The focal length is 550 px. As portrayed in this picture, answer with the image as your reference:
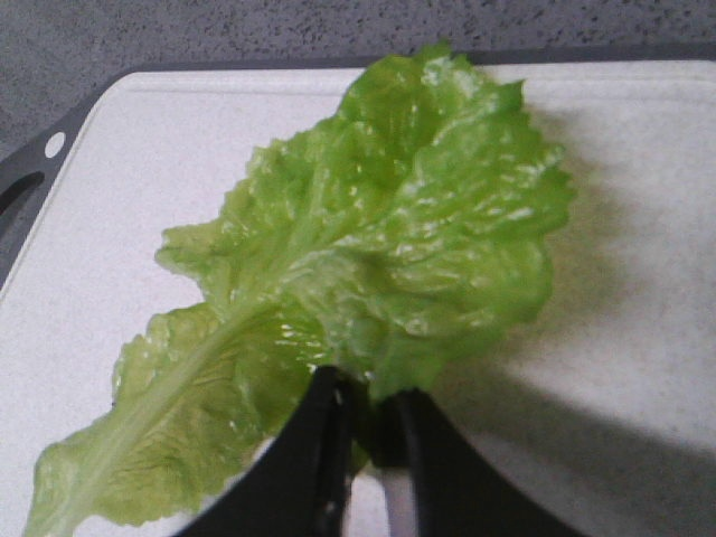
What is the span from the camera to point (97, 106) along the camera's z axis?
0.907 feet

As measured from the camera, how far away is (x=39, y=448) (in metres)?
0.206

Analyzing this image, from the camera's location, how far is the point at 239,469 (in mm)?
127

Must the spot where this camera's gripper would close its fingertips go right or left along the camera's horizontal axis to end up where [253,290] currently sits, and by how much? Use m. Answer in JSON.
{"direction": "left", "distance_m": 0.027}

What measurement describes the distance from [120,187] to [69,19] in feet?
0.596

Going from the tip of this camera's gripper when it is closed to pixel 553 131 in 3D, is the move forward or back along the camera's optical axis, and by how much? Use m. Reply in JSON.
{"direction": "forward", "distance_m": 0.026}

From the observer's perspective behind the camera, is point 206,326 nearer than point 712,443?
No

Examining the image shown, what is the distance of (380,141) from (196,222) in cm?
10.2

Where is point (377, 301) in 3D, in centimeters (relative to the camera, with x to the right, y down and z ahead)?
(0.5, 0.9, 11.3)

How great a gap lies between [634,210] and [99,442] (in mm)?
133

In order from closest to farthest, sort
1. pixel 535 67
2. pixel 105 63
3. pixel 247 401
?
1. pixel 247 401
2. pixel 535 67
3. pixel 105 63

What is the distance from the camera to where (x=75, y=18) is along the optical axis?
0.348 metres

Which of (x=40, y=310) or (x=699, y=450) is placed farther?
(x=40, y=310)

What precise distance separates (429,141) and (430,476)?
0.256 ft

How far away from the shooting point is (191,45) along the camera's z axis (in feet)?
0.871

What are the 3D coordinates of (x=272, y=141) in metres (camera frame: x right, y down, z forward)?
(-0.030, -0.041, 0.199)

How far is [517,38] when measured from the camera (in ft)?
0.552

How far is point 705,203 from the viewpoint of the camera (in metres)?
0.118

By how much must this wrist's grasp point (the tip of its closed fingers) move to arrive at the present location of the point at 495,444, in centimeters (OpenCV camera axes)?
(2.8, 1.0, 0.6)

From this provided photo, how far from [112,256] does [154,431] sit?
11.9cm

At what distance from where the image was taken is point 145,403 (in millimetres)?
127

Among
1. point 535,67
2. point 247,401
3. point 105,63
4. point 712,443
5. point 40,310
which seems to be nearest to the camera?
point 712,443

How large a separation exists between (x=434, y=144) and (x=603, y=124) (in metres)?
0.045

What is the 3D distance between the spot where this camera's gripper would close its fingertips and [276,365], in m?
0.024

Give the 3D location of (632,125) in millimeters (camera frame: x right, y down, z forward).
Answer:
(66, -31, 132)

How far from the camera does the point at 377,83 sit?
13.3 centimetres

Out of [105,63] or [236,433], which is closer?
[236,433]
